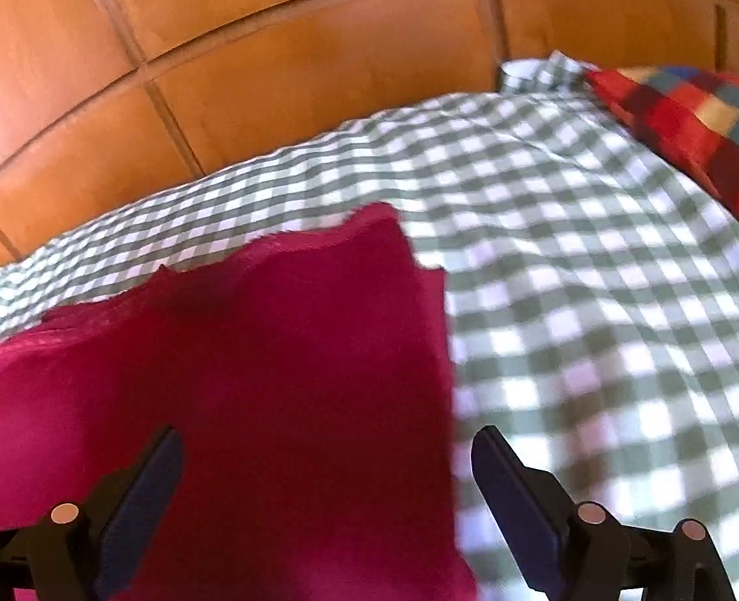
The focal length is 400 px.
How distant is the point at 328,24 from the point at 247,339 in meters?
0.36

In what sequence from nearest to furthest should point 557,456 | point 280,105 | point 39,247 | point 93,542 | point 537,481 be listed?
point 93,542 → point 537,481 → point 557,456 → point 280,105 → point 39,247

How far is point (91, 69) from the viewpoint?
1.117ft

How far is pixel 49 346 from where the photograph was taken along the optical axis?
8.76 inches

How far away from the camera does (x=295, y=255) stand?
214 millimetres

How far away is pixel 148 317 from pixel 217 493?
0.405ft

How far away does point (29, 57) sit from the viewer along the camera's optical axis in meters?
0.30

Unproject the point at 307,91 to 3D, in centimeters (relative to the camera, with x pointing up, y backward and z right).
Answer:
(23.7, -41.4, -6.5)

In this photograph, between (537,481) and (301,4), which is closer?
(537,481)

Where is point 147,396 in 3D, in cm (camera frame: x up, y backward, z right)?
(-4.7, -17.6, -10.9)

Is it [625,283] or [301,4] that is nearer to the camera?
[625,283]

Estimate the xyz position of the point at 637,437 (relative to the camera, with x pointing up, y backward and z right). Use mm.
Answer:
(-52, -131, 109)

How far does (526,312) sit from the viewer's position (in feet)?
0.63

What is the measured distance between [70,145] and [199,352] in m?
0.44

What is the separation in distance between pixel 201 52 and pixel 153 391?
0.38 meters

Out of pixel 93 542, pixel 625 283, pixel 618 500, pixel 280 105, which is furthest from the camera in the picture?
pixel 280 105

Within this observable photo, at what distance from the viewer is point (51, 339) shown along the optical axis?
0.736 ft

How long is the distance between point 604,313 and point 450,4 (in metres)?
0.37

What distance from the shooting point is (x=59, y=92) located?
0.35 m

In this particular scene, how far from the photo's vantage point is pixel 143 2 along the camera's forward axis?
0.30 meters

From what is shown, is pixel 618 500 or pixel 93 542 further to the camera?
pixel 618 500

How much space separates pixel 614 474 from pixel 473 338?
0.09 m

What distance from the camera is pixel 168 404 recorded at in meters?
0.17
